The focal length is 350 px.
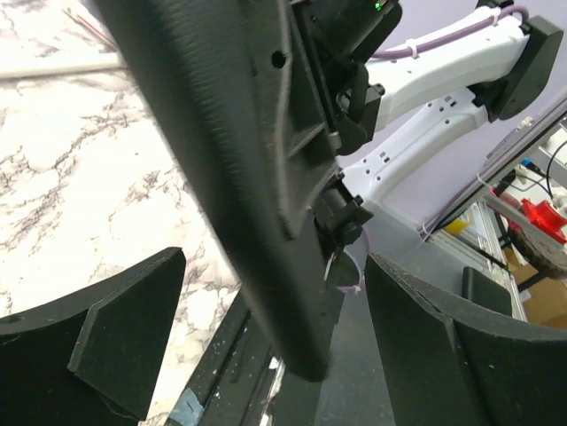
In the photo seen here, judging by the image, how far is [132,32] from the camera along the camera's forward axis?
8.4cm

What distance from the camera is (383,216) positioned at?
79.8 centimetres

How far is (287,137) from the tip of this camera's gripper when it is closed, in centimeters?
5.9

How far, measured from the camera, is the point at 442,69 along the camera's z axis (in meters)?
0.34

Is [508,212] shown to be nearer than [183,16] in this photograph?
No

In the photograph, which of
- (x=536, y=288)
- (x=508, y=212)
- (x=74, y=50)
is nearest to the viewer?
(x=74, y=50)

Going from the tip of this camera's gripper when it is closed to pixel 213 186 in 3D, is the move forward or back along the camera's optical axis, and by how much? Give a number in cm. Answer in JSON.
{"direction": "back", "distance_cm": 4.7}

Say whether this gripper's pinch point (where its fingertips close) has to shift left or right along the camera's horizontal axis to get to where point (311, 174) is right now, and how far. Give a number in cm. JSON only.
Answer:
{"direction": "right", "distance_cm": 2.0}

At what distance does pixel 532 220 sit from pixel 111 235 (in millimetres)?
1356

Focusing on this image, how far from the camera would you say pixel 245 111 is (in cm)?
10.3

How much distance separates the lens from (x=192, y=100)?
9.1 centimetres

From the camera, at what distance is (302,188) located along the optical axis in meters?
0.16

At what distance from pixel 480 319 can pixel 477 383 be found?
1.8 cm

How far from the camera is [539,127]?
2.070 feet

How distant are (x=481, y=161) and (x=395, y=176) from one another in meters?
0.36

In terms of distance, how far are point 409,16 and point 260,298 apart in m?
0.67

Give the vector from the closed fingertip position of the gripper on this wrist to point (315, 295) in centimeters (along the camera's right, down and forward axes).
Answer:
(1.9, 1.5, 0.2)

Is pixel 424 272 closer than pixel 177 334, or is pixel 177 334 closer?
pixel 177 334

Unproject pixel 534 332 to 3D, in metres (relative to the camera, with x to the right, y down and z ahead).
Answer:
(0.050, 0.023, 0.068)

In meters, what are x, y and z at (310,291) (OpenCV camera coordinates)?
(0.010, 0.030, 0.141)

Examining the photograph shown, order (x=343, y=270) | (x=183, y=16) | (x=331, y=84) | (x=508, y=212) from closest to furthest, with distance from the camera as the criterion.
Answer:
(x=183, y=16) < (x=331, y=84) < (x=343, y=270) < (x=508, y=212)

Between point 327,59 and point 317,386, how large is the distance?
14.93 inches

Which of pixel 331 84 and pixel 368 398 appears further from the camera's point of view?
pixel 368 398

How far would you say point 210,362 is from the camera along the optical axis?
15.73 inches

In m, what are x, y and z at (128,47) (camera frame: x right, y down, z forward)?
(-0.039, -0.043, 0.086)

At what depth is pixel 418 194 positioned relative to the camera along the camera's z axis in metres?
0.80

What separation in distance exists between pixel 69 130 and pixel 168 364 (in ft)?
1.26
